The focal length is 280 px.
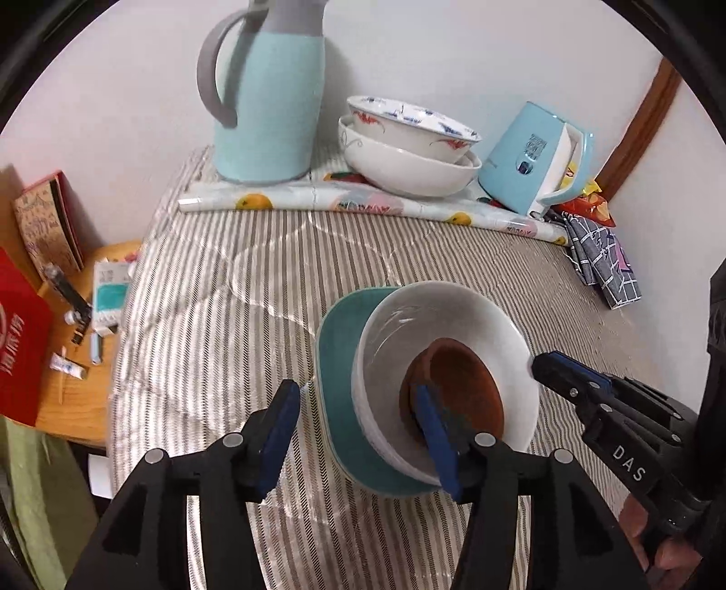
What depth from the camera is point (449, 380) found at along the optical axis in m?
0.155

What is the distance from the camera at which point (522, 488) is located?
63 mm

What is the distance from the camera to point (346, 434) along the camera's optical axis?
0.139m

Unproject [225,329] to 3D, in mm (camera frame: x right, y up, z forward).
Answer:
(-103, -11, 199)

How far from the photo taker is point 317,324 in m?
0.221

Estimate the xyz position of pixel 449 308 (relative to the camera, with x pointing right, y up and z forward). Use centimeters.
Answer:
(5.8, 0.5, 17.1)

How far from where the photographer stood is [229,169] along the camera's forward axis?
0.879 ft

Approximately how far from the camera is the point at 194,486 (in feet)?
0.208

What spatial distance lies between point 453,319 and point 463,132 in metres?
0.313

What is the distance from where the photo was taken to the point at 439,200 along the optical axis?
32.9 cm

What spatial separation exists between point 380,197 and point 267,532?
12.87 inches

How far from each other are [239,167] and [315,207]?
10.6 centimetres

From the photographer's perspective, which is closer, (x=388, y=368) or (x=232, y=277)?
(x=388, y=368)

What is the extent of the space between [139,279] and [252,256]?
115 millimetres

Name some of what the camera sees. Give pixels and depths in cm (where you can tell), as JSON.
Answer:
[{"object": "wooden side table", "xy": [81, 405]}, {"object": "teal plate", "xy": [338, 344], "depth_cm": 16.6}, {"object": "light-blue thermos jug", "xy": [268, 113], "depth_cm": 21.9}, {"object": "blue electric kettle", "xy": [536, 159], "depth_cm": 32.2}, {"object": "fruit-print mat", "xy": [363, 204], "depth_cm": 28.7}, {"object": "small brown dish", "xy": [462, 386], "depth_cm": 15.6}]

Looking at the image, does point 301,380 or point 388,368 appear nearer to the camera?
point 388,368

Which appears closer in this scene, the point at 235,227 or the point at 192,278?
the point at 192,278

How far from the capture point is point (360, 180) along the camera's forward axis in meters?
0.331
